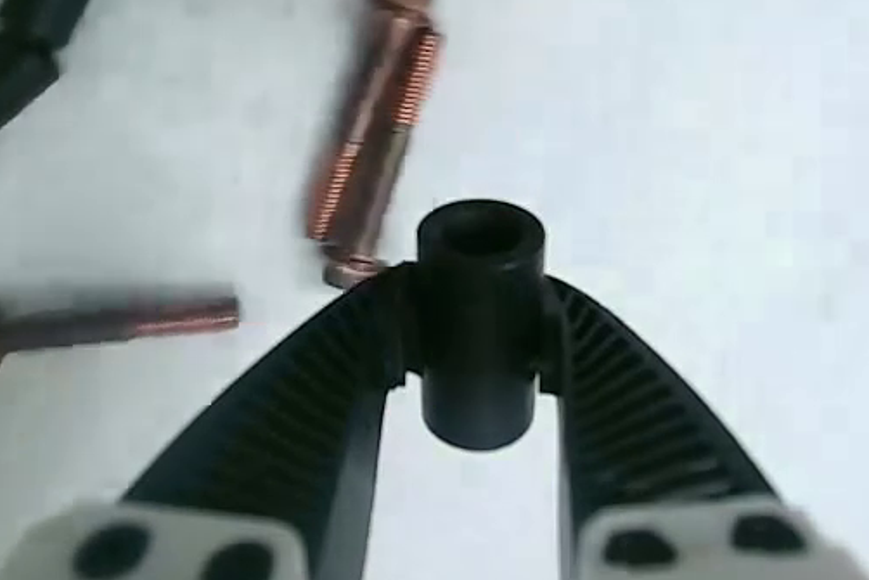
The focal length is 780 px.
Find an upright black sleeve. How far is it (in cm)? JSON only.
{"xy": [482, 272], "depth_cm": 11.8}
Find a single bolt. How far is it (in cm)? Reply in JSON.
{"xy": [90, 328], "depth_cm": 20.6}
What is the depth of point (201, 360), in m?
0.221
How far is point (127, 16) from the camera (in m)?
0.206
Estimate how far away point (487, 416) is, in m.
0.130
